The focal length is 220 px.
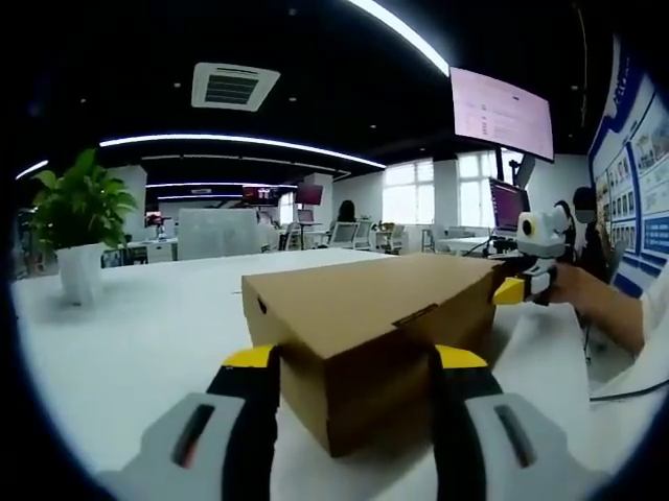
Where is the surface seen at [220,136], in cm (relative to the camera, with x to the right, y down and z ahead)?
(-224.0, -201.1, 289.3)

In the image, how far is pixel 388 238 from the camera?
472.1cm

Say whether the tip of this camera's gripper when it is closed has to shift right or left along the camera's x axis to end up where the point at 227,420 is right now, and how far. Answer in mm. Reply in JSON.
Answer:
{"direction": "left", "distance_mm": 35}

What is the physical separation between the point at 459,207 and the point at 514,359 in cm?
493.7

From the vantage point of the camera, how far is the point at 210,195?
16.284 ft

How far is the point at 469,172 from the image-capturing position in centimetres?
419.3

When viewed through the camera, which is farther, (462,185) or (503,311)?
(462,185)

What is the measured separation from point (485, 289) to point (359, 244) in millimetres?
3539

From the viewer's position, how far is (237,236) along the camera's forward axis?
103.8 cm

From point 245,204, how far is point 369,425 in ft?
11.904

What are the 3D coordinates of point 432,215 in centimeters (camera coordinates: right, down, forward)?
(196.5, -90.9, 499.9)

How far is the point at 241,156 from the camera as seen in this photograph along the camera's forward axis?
171.59 inches

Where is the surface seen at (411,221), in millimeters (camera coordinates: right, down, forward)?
(1544, -801, 5418)

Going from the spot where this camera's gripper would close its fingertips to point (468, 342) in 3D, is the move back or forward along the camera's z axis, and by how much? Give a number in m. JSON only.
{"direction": "forward", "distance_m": 0.063}

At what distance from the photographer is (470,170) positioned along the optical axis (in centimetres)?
417.1

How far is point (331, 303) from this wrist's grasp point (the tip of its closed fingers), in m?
0.024

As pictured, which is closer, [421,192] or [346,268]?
[346,268]

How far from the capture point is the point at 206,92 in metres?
1.582

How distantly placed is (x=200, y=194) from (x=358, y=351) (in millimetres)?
6423

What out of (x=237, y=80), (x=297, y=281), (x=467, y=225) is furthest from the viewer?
(x=467, y=225)

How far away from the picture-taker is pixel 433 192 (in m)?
4.917

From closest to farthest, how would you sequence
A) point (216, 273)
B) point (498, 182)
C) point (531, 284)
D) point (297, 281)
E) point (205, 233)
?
point (297, 281)
point (531, 284)
point (216, 273)
point (498, 182)
point (205, 233)

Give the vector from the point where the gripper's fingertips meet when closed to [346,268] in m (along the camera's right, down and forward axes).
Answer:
(-0.002, -0.035, 0.102)

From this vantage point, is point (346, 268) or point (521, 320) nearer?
point (346, 268)

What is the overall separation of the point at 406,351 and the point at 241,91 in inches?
112.63

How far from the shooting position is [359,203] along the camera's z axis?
20.081 ft

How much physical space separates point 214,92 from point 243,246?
7.072ft
